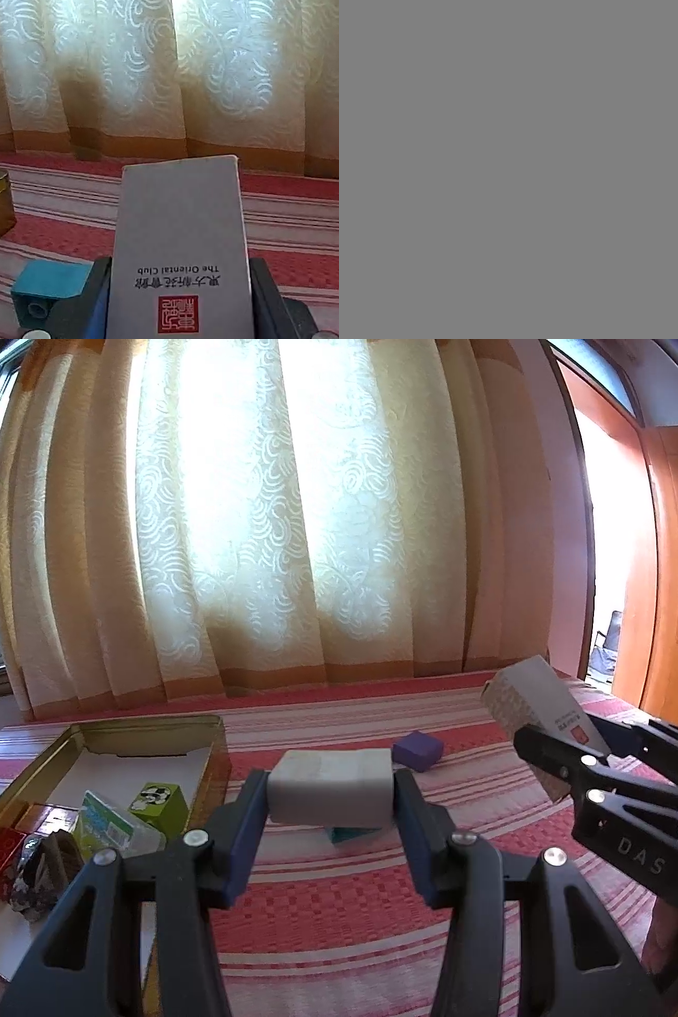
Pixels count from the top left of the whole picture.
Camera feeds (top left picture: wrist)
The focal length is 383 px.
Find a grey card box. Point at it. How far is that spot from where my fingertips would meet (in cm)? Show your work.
Where the fingertips would meet: at (181, 274), depth ~ 12.9 cm
Grey card box: at (180, 282), depth ~ 10.3 cm
Ahead = object depth - fingertip depth = 10.3 - 12.9 = -2.6 cm
Right of the fingertips ~ -0.1 cm
Down from the fingertips ~ -0.5 cm
Distance = sqrt(ahead**2 + right**2 + down**2) = sqrt((-2.6)**2 + (-0.1)**2 + (-0.5)**2) = 2.6 cm
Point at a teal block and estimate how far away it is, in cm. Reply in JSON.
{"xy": [50, 288], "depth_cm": 21.7}
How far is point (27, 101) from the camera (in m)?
0.49
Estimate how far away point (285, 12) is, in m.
0.39
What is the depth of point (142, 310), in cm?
9.9
